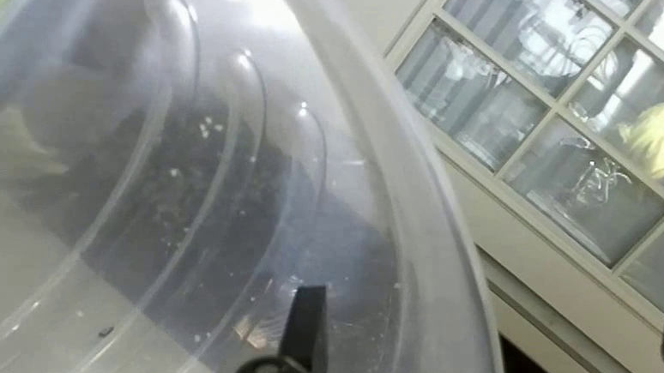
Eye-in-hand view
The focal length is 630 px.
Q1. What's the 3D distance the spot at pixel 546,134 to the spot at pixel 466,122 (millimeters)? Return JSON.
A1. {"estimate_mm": 159}

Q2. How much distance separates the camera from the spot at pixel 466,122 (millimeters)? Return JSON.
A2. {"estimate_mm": 1266}

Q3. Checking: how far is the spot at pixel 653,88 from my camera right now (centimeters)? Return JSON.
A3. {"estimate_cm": 115.6}

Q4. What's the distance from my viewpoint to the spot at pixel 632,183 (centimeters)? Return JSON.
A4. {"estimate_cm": 119.6}

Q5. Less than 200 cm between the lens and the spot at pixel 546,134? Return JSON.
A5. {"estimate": true}

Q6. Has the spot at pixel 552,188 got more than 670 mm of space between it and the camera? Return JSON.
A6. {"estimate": true}

